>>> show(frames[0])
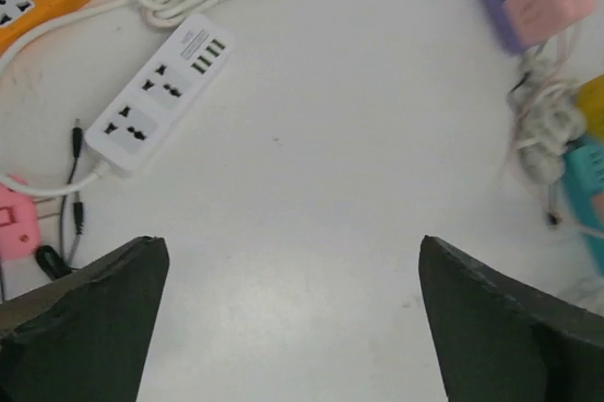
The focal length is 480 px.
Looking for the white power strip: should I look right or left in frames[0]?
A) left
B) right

A

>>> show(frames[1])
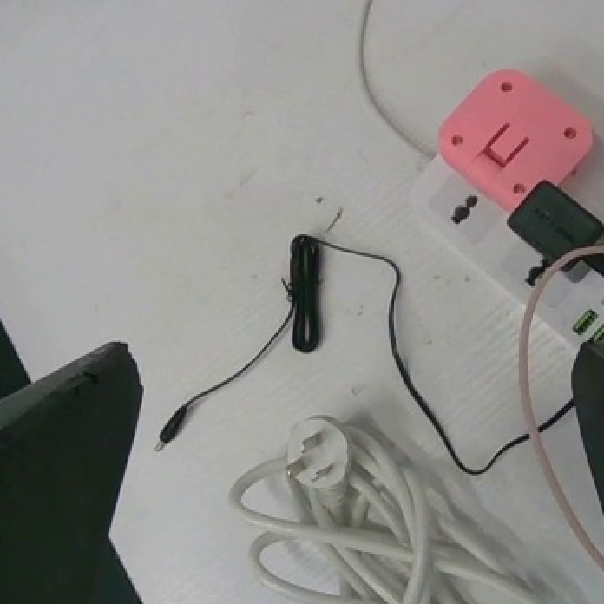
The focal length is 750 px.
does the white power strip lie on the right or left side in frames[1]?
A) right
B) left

A

